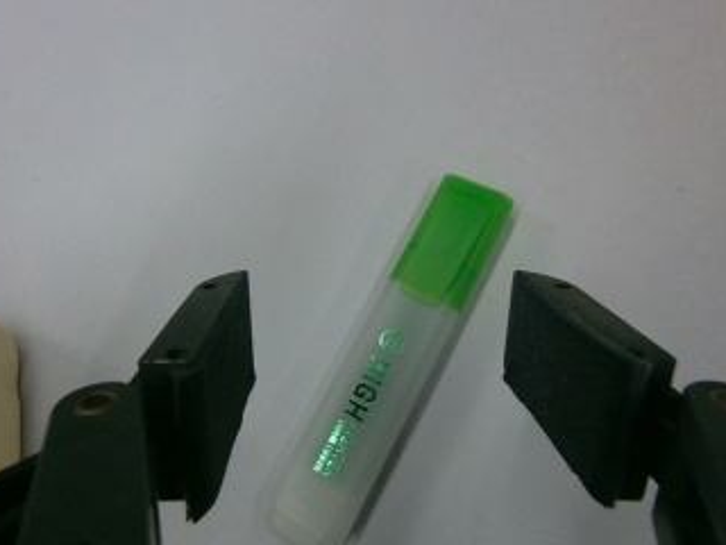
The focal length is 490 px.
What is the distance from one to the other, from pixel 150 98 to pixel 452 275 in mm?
158

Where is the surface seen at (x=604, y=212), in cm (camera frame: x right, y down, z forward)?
(7.7, -1.9, 16.1)

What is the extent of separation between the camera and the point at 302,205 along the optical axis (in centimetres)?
18.2

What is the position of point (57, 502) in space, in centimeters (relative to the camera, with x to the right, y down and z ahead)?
(-3.2, 2.4, 4.9)

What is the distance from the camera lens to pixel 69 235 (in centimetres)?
20.0

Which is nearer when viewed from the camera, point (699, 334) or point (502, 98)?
point (699, 334)

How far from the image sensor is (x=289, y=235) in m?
0.180

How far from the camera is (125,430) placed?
0.196ft

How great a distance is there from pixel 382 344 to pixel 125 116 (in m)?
0.158

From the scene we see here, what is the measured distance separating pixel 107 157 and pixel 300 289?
0.111 meters

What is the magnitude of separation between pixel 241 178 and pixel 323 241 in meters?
0.045

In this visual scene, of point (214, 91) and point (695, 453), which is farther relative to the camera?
point (214, 91)

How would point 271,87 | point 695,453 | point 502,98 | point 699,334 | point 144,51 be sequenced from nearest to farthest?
point 695,453
point 699,334
point 502,98
point 271,87
point 144,51

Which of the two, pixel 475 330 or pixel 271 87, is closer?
pixel 475 330

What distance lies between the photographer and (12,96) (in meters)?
0.233

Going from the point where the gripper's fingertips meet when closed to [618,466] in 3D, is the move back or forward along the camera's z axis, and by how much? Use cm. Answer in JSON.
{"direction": "back", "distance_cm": 3.9}

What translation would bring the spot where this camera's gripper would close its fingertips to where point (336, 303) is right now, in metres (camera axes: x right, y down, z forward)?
(-0.013, 0.003, 0.055)

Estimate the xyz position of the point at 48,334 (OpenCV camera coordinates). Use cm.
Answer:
(-12.4, 2.5, 18.7)

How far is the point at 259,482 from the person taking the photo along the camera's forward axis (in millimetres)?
155

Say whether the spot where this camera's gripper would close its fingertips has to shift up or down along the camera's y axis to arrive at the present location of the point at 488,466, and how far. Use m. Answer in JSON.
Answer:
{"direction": "down", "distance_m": 0.049}

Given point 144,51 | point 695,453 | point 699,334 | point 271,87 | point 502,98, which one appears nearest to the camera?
point 695,453

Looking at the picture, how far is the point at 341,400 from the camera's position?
14.3 cm

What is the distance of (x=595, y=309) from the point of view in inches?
3.37

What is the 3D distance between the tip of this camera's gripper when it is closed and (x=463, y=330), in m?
0.053

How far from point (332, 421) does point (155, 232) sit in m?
0.106

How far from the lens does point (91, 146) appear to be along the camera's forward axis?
21.2 centimetres

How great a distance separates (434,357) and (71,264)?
15.0 cm
